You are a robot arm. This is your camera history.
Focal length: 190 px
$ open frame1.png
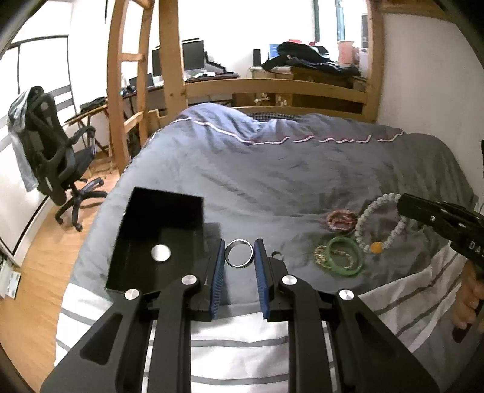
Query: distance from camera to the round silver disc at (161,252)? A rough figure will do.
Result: 267 mm
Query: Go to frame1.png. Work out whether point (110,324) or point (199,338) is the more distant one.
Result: point (199,338)
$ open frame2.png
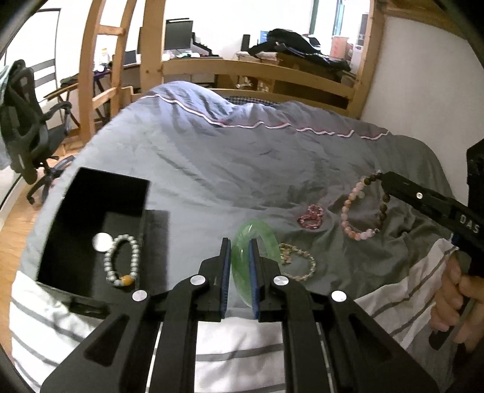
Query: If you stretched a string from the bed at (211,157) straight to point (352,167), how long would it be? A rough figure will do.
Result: 345 mm
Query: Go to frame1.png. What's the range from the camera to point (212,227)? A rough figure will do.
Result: 327 mm
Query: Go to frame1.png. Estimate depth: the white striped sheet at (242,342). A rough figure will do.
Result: 173 mm
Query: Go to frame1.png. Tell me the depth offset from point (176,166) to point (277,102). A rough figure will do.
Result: 733 mm
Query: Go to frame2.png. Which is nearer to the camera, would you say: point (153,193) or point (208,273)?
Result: point (208,273)
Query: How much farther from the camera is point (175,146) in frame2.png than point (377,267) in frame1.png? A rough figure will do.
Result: 115 mm
